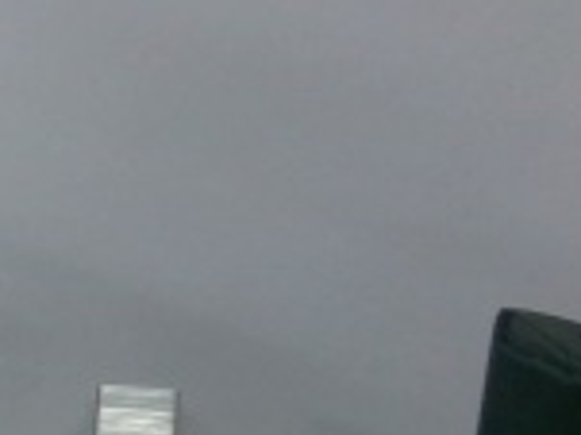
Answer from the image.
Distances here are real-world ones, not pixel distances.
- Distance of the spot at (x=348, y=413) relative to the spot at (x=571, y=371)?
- About 0.053 m.
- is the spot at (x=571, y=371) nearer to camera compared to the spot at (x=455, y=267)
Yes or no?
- Yes.
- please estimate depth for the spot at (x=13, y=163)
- About 0.148 m.
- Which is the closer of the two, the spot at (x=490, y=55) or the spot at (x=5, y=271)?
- The spot at (x=5, y=271).
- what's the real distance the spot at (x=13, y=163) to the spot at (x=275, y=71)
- About 0.052 m.
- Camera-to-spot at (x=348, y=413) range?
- About 0.136 m.
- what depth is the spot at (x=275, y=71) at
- About 0.163 m.
